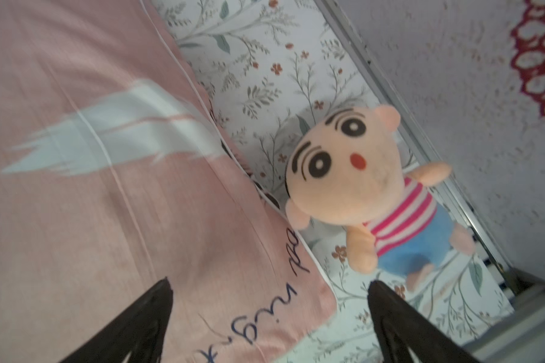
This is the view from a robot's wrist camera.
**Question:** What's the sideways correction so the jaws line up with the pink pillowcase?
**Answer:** 12.4 centimeters to the left.

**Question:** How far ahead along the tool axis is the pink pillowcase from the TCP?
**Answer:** 7.4 centimeters.

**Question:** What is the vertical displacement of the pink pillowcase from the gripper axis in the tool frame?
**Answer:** 6.6 centimeters up.

